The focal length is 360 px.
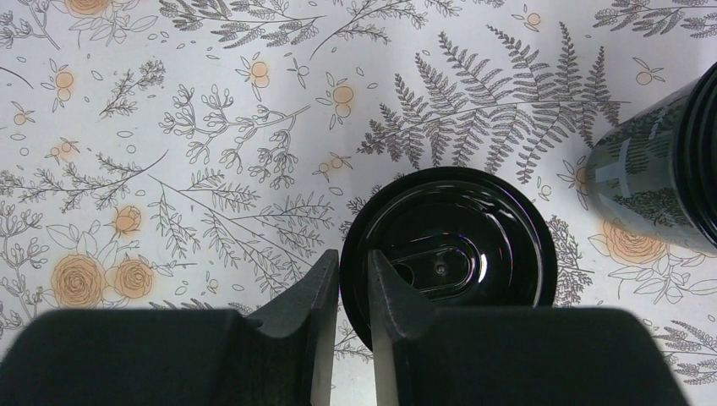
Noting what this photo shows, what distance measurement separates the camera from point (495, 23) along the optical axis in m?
0.222

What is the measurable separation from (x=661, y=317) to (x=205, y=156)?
297 millimetres

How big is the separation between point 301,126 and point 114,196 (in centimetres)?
13.7

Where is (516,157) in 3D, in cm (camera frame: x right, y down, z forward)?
(9.5, -3.0, 22.0)

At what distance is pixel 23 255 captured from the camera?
0.250 m

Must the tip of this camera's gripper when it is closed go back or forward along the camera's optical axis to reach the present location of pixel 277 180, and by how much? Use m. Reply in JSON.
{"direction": "forward", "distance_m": 0.084}

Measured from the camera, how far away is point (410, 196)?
0.485 feet

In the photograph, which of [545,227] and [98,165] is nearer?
[545,227]

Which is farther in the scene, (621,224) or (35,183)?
(35,183)

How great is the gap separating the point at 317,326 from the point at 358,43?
0.203 m

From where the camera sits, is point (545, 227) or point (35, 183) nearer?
point (545, 227)

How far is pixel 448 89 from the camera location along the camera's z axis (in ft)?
0.736

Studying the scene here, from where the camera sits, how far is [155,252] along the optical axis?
0.791ft

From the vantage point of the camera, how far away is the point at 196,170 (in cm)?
23.9

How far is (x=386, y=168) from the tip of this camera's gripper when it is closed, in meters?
0.091

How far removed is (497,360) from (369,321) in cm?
12.0

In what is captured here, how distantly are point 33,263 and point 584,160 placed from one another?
36.9 cm

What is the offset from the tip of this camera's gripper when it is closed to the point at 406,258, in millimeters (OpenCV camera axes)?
(22, 4, 11)

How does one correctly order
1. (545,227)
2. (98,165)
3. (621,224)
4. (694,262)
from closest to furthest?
(545,227) < (621,224) < (694,262) < (98,165)

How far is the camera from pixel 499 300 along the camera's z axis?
153mm

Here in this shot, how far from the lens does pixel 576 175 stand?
217 millimetres

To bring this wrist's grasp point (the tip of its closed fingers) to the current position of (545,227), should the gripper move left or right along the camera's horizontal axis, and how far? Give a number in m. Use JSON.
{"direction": "right", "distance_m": 0.074}

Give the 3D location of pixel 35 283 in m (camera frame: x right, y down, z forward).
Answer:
(-0.225, 0.053, 0.249)

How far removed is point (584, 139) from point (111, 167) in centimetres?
30.6

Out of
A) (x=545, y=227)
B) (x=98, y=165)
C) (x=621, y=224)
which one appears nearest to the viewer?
(x=545, y=227)

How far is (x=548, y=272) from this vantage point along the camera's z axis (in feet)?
0.459

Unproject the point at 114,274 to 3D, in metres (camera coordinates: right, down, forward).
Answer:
(-0.166, 0.046, 0.244)
